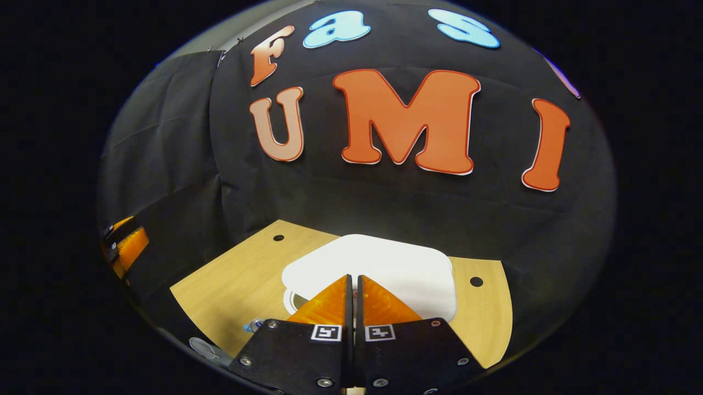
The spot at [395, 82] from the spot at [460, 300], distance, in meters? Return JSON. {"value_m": 0.663}
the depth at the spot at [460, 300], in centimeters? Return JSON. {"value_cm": 35.8}
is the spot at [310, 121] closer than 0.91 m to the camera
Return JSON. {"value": true}
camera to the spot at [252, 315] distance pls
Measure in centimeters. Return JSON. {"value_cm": 33.4}
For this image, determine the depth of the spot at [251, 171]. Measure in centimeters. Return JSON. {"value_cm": 68.3}
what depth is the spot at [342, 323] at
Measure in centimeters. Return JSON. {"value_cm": 7.7}
